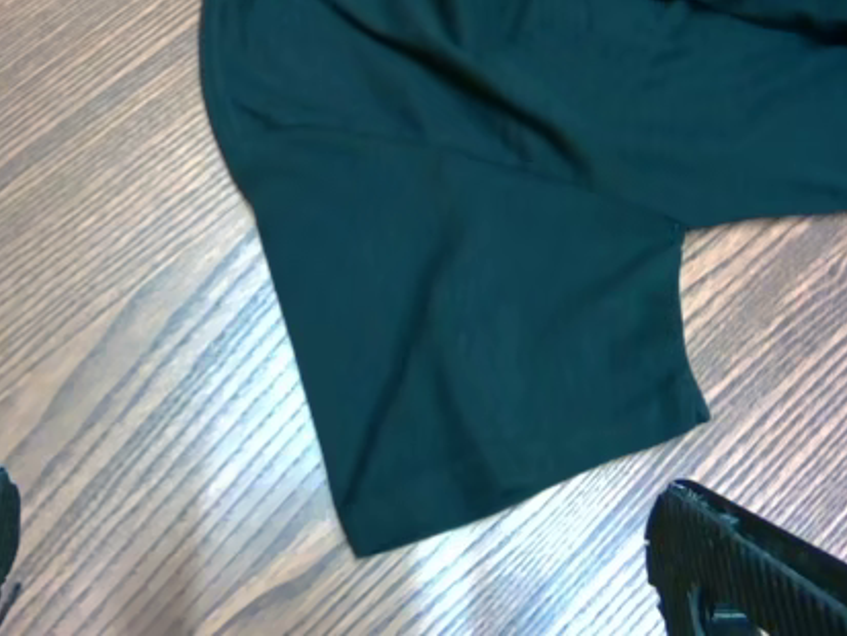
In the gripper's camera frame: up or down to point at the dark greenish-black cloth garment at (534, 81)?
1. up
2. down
1
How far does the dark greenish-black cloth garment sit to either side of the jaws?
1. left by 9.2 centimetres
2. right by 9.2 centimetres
2
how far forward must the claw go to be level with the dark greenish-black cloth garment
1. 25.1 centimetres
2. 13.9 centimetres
1
